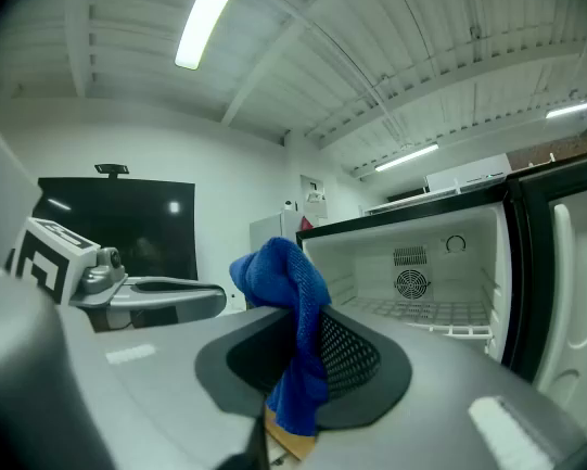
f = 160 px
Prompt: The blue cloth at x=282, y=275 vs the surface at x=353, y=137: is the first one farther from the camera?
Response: No

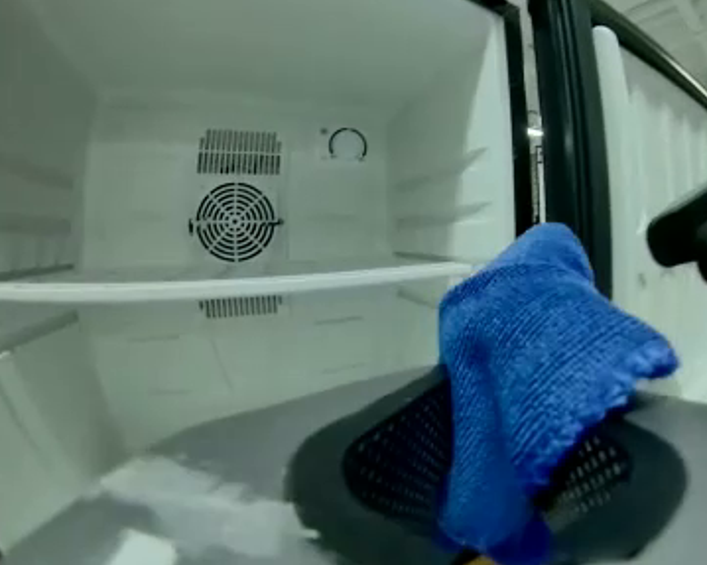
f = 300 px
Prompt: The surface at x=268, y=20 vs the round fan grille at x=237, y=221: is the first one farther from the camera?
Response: No

